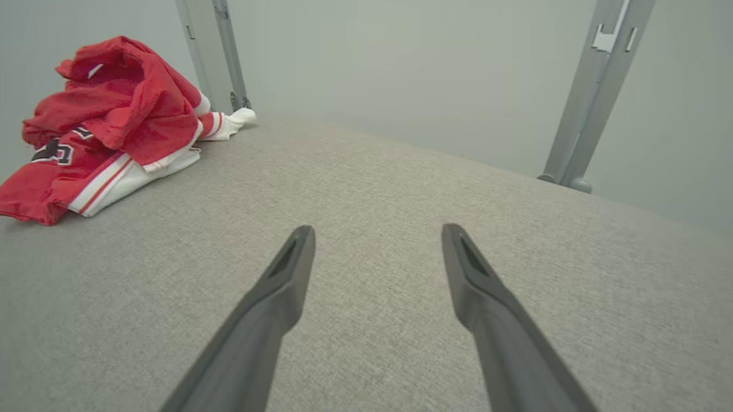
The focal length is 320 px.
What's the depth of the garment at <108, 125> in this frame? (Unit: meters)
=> About 0.326 meters
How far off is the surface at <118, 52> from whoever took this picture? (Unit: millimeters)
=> About 319 millimeters
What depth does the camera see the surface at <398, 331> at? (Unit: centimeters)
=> About 19.7 centimeters
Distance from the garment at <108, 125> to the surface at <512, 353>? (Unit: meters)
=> About 0.410 meters
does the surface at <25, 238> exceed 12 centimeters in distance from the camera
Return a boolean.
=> True
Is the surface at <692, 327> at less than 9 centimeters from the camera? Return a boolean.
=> False
